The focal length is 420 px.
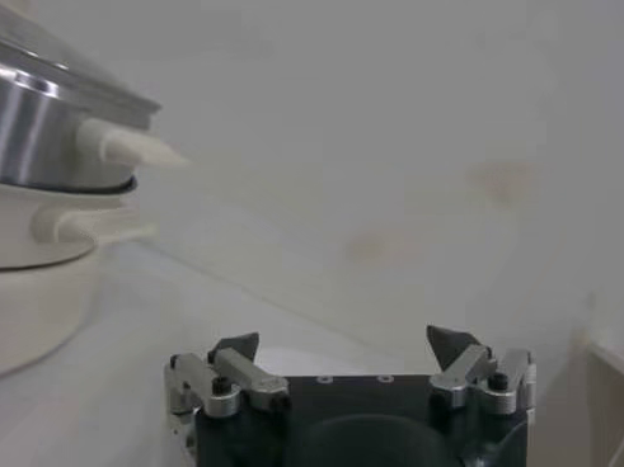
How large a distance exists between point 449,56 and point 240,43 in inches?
12.08

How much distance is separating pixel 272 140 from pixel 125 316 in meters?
0.32

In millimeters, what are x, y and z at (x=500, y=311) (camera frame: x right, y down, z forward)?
(294, 122, 640)

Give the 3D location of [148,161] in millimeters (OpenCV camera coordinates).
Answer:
(-105, -46, 271)

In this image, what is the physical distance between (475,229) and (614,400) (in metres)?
0.31

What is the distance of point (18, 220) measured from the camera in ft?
0.81

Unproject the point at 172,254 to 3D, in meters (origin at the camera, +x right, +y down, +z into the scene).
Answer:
(-0.217, 0.033, 0.656)

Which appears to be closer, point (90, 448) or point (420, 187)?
point (90, 448)

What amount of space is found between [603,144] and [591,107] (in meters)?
0.06

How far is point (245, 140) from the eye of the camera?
641 millimetres

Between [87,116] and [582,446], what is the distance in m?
0.81

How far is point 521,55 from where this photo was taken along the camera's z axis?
0.59 m

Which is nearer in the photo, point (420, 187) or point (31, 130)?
point (31, 130)

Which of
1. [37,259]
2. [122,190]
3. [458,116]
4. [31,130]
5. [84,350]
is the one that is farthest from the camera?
[458,116]

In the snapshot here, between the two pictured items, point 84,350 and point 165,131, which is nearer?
point 84,350

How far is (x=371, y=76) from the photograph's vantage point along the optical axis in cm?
60.9

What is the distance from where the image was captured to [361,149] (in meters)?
0.62

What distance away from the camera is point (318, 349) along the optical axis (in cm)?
56.0

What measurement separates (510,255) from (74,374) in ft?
1.90

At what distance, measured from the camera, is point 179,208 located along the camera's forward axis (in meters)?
0.65

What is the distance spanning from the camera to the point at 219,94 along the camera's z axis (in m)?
0.64

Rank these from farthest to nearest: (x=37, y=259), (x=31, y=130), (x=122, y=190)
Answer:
1. (x=122, y=190)
2. (x=37, y=259)
3. (x=31, y=130)

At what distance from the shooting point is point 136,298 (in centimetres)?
49.4
